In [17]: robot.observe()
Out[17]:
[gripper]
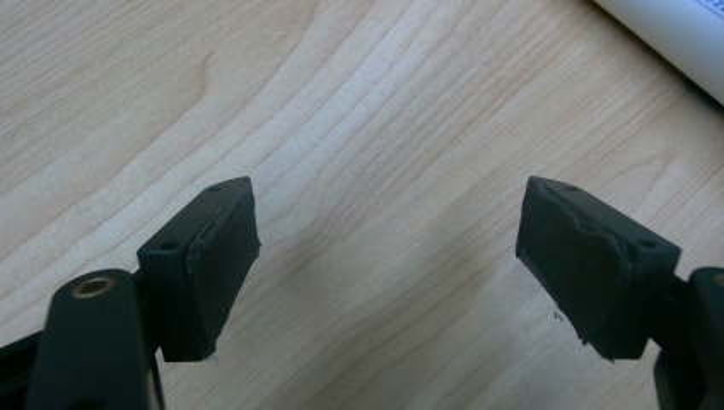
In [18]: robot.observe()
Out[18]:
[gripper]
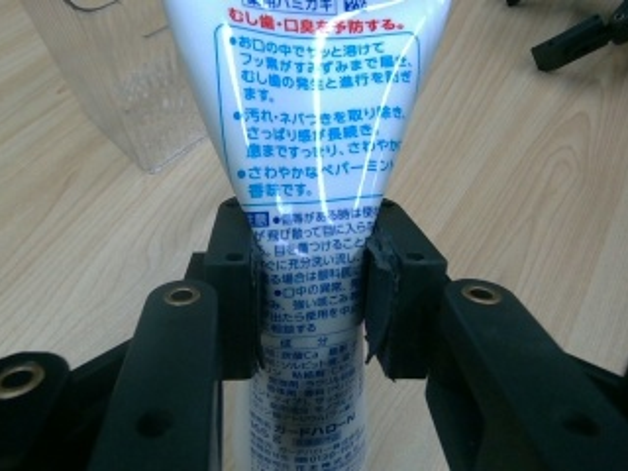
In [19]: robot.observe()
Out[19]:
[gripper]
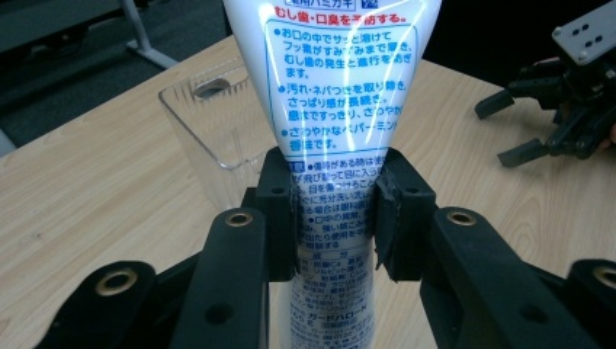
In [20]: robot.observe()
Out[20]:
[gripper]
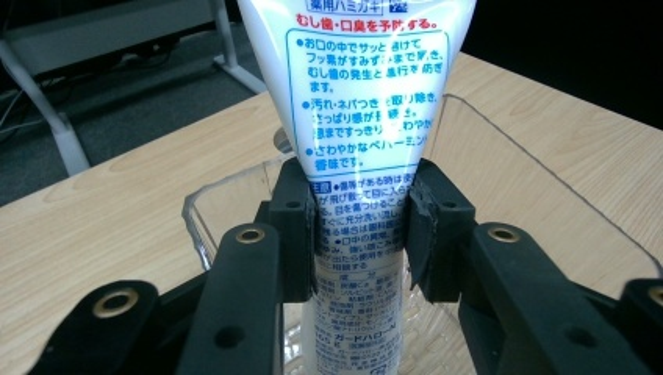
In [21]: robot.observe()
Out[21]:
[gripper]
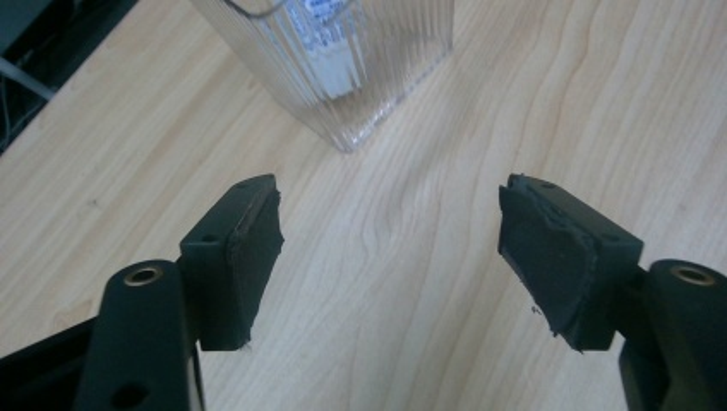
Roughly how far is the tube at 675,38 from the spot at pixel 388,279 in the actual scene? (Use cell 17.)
Roughly 119 millimeters.
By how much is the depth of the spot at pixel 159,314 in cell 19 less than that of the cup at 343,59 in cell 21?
101 millimeters.
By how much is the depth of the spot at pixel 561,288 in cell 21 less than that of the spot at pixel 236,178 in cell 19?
127 millimeters.
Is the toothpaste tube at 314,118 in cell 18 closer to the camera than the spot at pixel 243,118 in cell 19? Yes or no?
Yes.
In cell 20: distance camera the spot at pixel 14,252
Roughly 217 millimeters.
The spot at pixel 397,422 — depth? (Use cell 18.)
Roughly 193 millimeters.
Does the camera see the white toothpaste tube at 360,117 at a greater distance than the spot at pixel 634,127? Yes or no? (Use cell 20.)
No.
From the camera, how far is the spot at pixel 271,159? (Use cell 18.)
Roughly 87 millimeters.
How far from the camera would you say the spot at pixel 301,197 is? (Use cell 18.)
Roughly 89 millimeters.
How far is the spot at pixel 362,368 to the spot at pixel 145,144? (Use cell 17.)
Roughly 106 millimeters.
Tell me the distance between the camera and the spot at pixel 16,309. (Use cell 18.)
Roughly 198 millimeters.
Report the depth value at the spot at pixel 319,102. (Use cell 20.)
Roughly 83 millimeters.
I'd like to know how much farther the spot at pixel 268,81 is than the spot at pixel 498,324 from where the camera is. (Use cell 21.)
Roughly 36 millimeters.
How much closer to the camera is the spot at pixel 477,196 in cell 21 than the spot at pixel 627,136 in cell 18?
103 millimeters.
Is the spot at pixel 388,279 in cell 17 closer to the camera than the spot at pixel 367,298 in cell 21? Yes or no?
Yes.
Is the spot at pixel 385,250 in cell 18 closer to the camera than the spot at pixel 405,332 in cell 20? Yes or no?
Yes.
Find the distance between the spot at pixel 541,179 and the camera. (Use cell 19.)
Roughly 337 millimeters.
